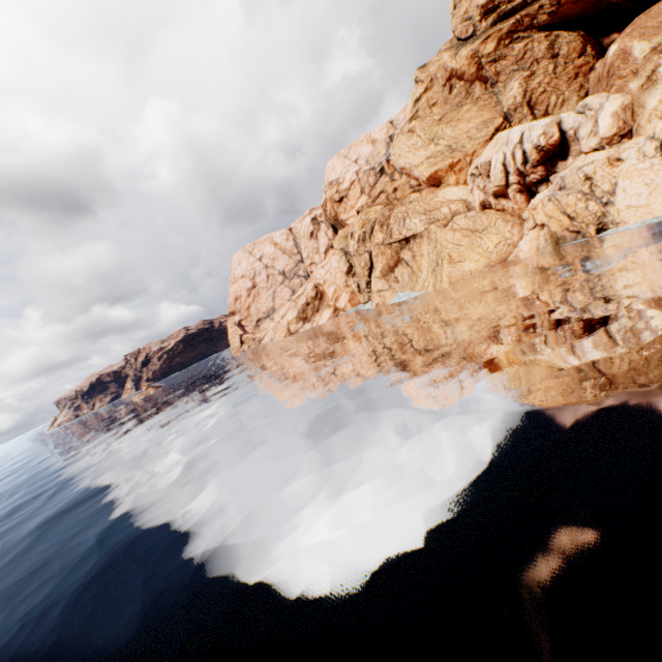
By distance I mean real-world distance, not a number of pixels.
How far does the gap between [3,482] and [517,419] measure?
70004 millimetres

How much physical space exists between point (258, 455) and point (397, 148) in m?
52.8

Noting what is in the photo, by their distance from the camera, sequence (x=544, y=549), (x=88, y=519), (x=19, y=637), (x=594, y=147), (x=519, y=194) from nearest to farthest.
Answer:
1. (x=544, y=549)
2. (x=19, y=637)
3. (x=88, y=519)
4. (x=594, y=147)
5. (x=519, y=194)

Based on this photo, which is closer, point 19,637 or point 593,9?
point 19,637

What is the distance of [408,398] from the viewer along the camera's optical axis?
49.1 feet

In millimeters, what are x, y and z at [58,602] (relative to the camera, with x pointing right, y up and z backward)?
(-9656, -9619, -11727)

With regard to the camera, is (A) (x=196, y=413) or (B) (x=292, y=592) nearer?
(B) (x=292, y=592)

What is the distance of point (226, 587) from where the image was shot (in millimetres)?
8828

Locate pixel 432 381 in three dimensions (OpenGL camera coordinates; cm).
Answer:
(479, -236, -1555)

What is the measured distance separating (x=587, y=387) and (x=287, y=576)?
1011 centimetres

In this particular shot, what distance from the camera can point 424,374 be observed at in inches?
658

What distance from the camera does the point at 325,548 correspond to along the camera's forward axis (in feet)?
28.2

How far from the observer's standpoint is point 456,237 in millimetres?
42781

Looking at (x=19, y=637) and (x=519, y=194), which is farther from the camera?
(x=519, y=194)

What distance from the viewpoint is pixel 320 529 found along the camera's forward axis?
9383 mm

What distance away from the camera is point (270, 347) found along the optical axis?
65.2 m

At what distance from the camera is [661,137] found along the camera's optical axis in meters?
26.0

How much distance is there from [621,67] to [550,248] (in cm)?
1561

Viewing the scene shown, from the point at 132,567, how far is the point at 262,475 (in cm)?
526

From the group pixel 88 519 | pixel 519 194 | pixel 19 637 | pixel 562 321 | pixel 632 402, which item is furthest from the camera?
pixel 519 194

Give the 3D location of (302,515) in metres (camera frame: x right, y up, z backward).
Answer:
(-0.89, -5.75, -10.31)

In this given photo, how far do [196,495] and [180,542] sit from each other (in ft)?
10.5

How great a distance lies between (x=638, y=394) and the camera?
29.1 feet
